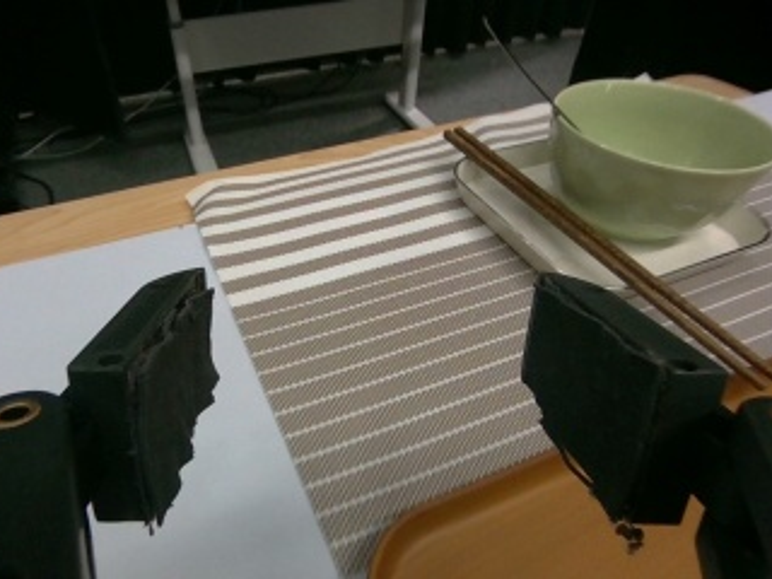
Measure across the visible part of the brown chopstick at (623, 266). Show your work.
Real span ≈ 23.7 cm
Endpoints: (447, 130), (765, 377)
Span in pixels = √((765 − 447)² + (377 − 130)²) = 403 px
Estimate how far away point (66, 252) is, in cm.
33.9
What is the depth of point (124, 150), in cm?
170.4
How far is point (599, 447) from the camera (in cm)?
7.9
